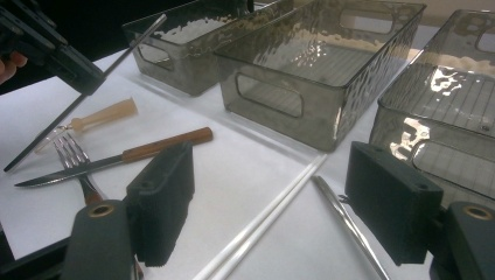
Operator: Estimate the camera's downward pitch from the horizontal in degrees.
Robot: approx. 42°
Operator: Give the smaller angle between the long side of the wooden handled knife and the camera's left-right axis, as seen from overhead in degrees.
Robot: approx. 18°
